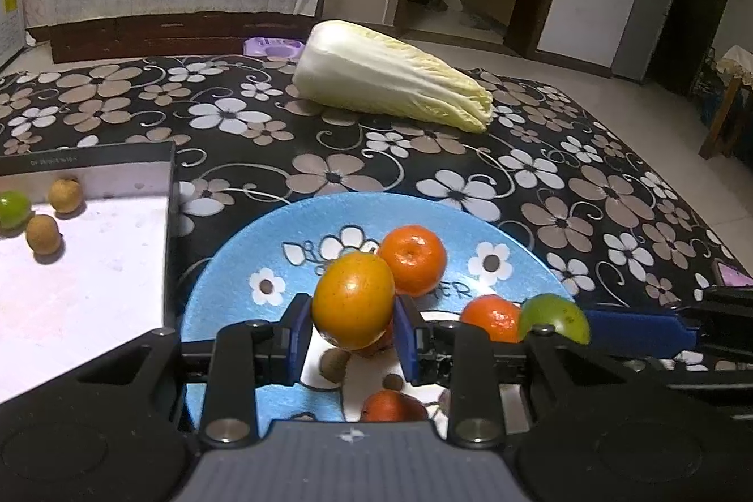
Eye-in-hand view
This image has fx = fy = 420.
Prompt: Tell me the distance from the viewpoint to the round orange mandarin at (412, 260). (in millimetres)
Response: 223 millimetres

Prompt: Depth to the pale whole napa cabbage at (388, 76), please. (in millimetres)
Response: 384 millimetres

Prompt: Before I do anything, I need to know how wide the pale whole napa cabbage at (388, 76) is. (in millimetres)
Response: 74 millimetres

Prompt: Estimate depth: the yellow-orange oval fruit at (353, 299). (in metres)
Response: 0.144 metres

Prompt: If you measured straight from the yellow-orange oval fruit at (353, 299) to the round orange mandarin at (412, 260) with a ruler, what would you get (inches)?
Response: 3.3 inches

